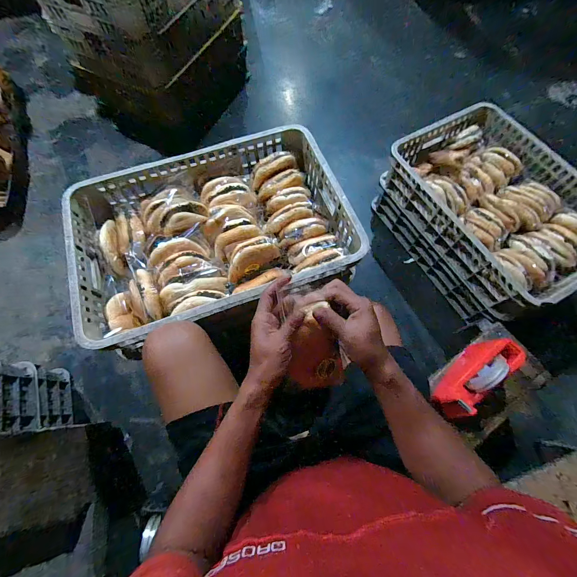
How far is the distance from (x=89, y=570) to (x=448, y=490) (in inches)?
33.55

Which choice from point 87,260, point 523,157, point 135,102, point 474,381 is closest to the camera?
point 474,381

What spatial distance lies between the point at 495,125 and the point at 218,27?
1.083 meters

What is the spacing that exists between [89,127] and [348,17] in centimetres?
151.9

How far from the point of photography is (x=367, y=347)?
1.210ft

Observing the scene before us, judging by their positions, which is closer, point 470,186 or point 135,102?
point 470,186

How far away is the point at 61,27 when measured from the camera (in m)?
0.913

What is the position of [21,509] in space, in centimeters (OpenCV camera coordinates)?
(-52.0, 43.0, 56.0)

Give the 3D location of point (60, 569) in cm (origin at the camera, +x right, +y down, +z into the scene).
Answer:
(-49.4, 60.9, 62.3)

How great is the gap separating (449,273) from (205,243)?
2.418 ft

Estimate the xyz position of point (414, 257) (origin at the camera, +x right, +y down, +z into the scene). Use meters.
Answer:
(0.448, -0.111, 1.020)

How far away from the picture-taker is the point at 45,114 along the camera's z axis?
4.169 ft

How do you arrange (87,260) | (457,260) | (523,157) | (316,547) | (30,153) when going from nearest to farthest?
(316,547)
(87,260)
(457,260)
(523,157)
(30,153)

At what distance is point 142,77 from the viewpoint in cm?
98.0

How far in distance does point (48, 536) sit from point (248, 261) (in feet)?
2.374

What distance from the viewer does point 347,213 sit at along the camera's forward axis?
639 mm

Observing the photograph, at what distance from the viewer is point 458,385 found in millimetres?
623

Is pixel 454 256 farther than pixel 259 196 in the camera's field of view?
Yes

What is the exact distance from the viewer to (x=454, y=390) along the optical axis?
621 millimetres

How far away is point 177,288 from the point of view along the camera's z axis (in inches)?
25.31

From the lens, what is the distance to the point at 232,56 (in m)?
1.248

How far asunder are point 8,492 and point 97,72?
1.250 meters

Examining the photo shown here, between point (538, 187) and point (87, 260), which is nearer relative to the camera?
point (87, 260)
